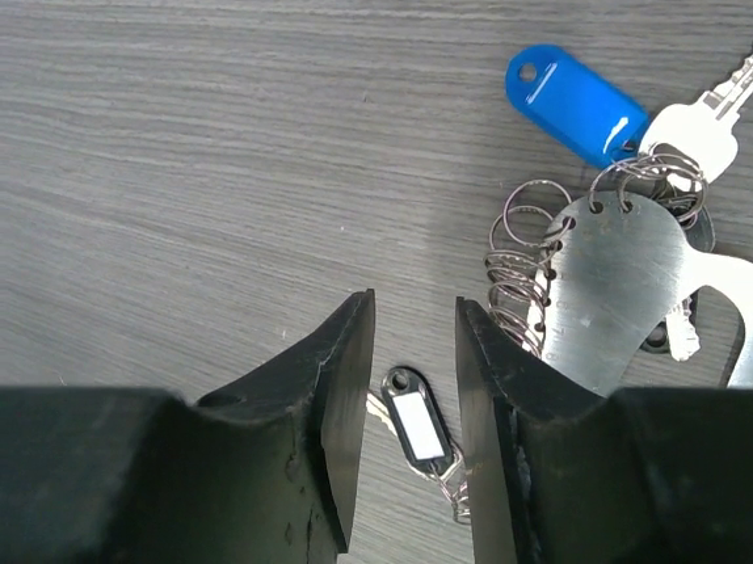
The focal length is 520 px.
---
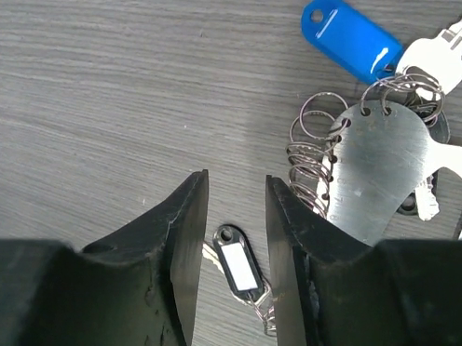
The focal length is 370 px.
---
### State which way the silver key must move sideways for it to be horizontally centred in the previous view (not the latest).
left

